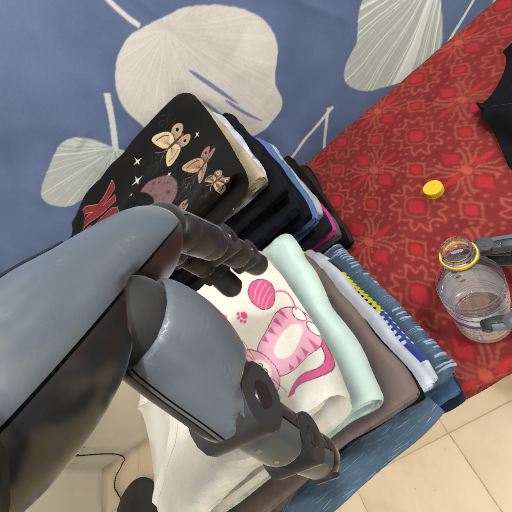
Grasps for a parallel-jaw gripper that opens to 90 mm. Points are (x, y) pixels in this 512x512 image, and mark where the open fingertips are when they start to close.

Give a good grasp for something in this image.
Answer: [[417, 197], [451, 184]]

